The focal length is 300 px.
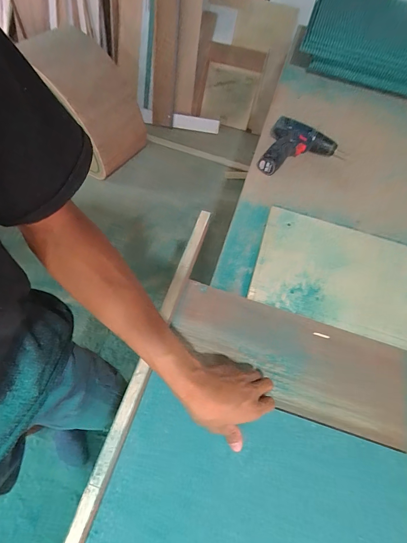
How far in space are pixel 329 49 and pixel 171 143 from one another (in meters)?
1.26

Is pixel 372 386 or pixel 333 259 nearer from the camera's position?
pixel 372 386

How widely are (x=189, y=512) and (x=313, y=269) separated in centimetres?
43.9

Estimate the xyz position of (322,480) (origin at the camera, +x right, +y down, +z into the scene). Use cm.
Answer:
(15.8, 27.7, 40.0)

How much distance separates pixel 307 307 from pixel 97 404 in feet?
1.49

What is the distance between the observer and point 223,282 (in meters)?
0.57

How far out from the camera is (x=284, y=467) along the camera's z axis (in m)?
0.41

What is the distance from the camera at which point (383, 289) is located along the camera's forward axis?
57.9 centimetres

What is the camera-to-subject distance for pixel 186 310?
523mm

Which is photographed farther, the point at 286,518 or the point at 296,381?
the point at 296,381

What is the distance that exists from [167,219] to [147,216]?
0.375 feet

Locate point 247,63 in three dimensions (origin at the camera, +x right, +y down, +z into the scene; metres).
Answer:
(0.260, -1.225, 1.780)

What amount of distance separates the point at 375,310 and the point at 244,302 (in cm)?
24.5

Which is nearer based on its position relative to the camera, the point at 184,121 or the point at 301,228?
the point at 301,228

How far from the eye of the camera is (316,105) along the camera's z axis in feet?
2.94

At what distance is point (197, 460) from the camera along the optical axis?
0.41 meters

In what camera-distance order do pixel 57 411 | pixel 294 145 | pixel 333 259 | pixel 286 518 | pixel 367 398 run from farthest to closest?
pixel 294 145 → pixel 333 259 → pixel 57 411 → pixel 367 398 → pixel 286 518

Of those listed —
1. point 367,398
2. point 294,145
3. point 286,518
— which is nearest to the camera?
point 286,518

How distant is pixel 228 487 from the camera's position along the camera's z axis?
0.39m

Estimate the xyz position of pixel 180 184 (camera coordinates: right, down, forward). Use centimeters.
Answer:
(-13.9, -52.7, 183.8)

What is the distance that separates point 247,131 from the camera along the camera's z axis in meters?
1.95

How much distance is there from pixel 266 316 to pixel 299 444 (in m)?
0.20

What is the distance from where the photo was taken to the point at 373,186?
2.334 feet
